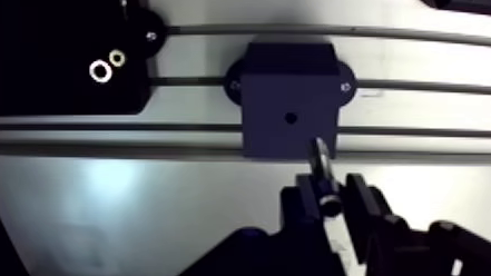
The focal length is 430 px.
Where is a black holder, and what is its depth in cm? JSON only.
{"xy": [288, 84], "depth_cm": 31.1}
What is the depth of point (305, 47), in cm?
35.4
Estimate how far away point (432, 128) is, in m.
0.397
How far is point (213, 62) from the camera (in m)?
0.380
